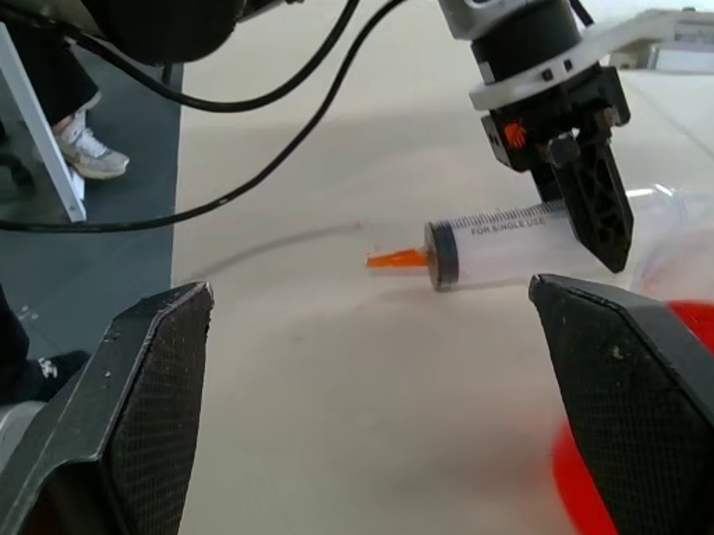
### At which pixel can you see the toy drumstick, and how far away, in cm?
no toy drumstick in view

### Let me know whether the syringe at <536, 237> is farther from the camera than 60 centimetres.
nope

